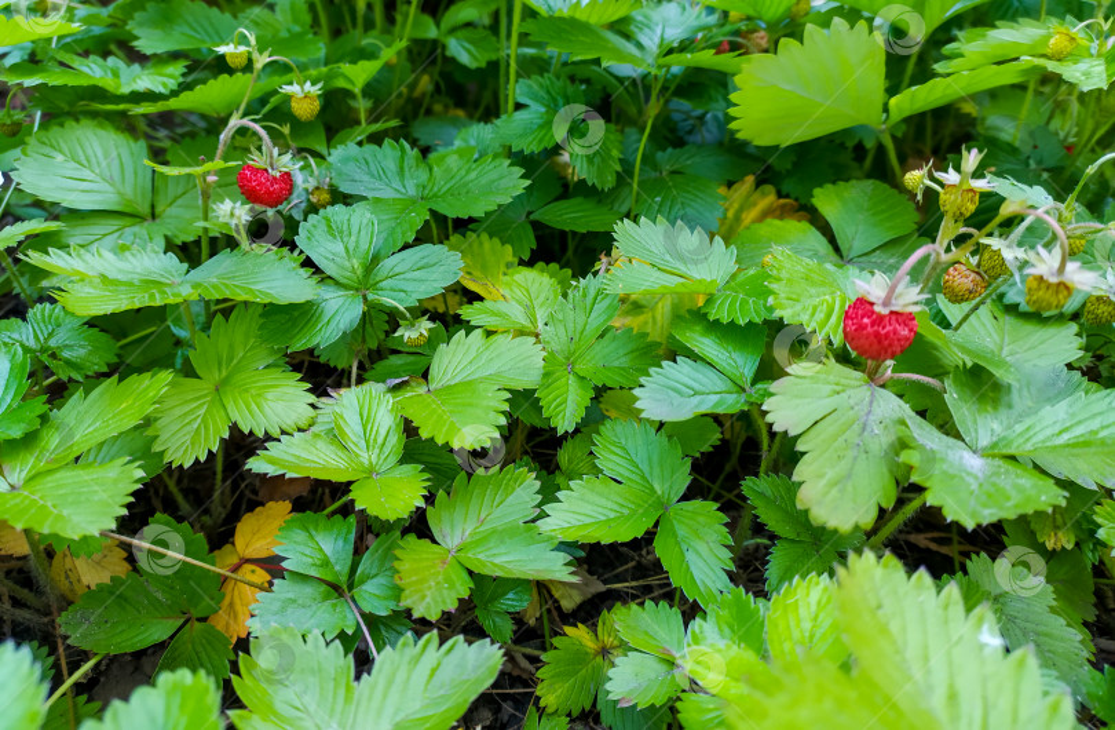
[request] Need the farther of the red ripe strawberry at column 881, row 318 and the hairy stem at column 186, row 559 from the camera.
[reply] The hairy stem.
[request] To grasp the green strawberry leaf at column 840, row 441, what opening width is needed (cm)?
[reply] ~2.5 centimeters.
[request] I'd like to know the width of the red ripe strawberry at column 881, row 318. I need it in cm.
[reply] ~1.4 centimeters.
[request] At what distance from the camera does the trifoliate leaf at column 369, row 700 appear (cm)?
[reply] ~17.0 centimeters.
